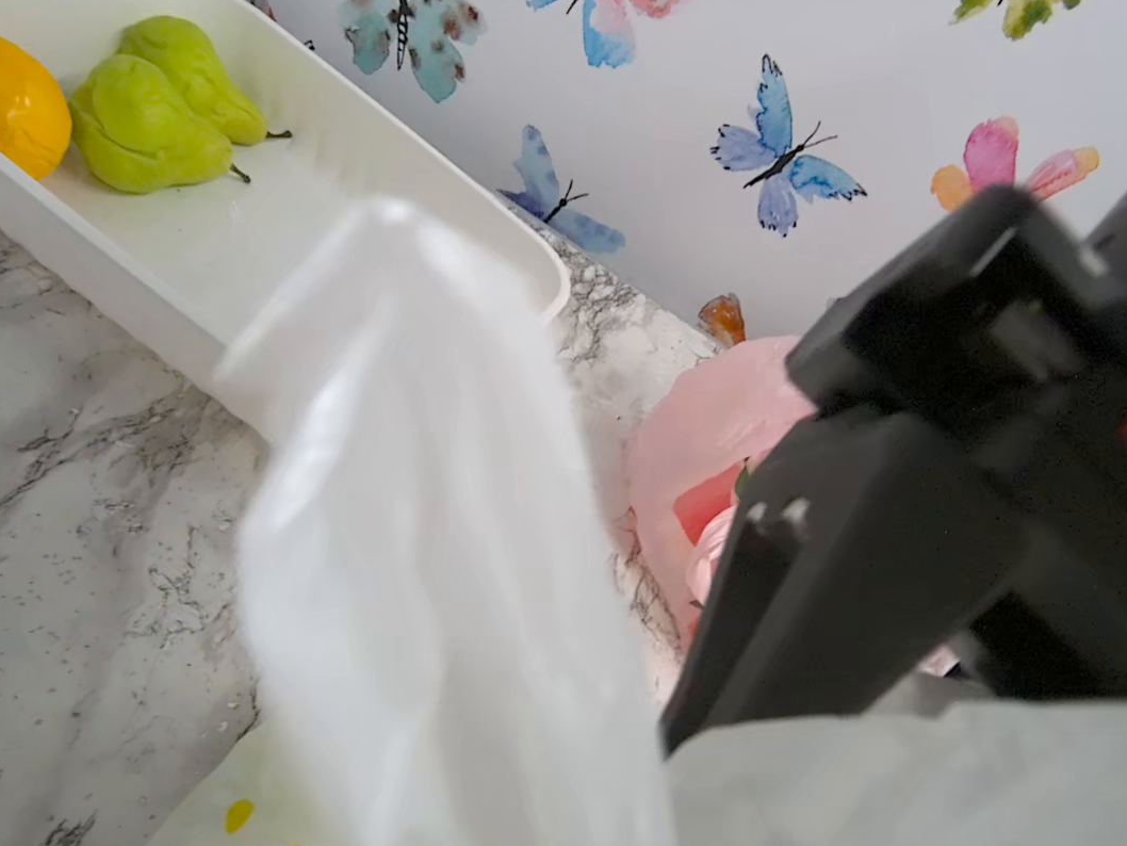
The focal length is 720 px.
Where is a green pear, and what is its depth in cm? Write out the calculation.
Pixel: (149, 147)
Edge pixels: (100, 181), (183, 99)
Size in pixels = sqrt((183 - 100)^2 + (181 - 99)^2) = 117 px
Real size ≈ 7.0 cm
Depth = focal length * real size / size in pixels = 720 * 7.0 / 117 = 43.1 cm
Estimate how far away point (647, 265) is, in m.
0.75
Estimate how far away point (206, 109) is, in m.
0.47
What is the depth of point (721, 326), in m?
0.77
